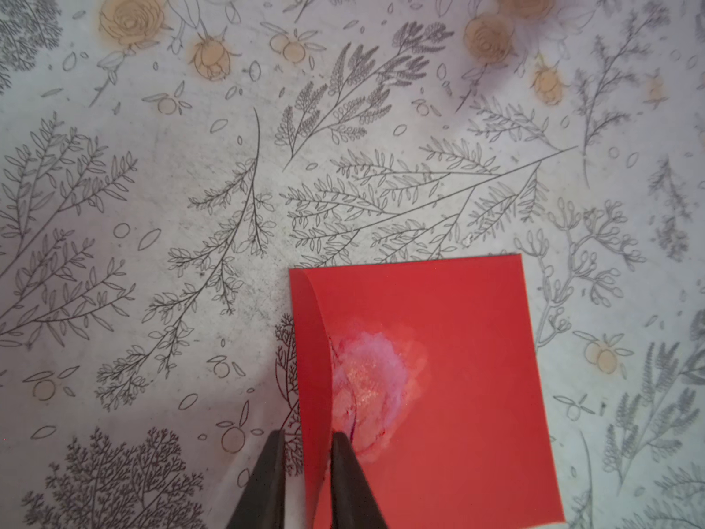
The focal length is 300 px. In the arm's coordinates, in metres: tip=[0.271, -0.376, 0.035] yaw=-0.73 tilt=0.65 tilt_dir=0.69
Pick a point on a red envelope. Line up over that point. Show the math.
Red envelope: pixel (419, 364)
Spot straight below the gripper: (311, 425)
Gap right in the picture ≈ 0.044 m
Gap up in the picture ≈ 0.020 m
Picture right, in the arm's axes = (cos(yaw), sin(yaw)) = (cos(-0.73), sin(-0.73)) = (0.745, -0.667)
Picture up, in the arm's axes = (-sin(yaw), cos(yaw)) = (0.667, 0.745)
Move = gap right × picture right + gap up × picture up = 0.044 × (0.745, -0.667) + 0.020 × (0.667, 0.745) = (0.046, -0.014) m
Target = tip + move = (0.271, -0.376) + (0.046, -0.014) = (0.317, -0.390) m
Distance to move = √(0.046² + (-0.014)²) = 0.048 m
Lined up to begin with (within 0.02 m)? 0.048 ≥ 0.02, so no
